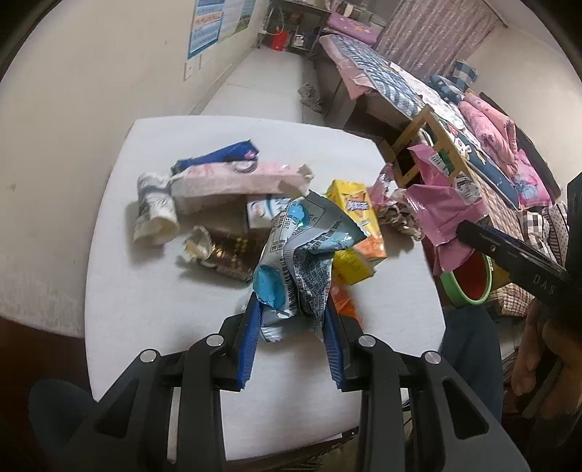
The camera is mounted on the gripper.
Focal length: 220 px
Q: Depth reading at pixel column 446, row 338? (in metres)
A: around 0.306 meters
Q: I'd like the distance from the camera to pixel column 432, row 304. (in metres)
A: around 0.330 meters
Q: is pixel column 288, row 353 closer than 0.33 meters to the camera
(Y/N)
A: Y
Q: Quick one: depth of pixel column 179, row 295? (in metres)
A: around 0.223 meters
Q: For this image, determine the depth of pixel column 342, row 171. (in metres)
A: around 0.394 meters
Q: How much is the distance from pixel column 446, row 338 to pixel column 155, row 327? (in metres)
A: around 0.446 meters
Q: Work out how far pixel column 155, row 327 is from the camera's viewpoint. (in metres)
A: around 0.199 meters
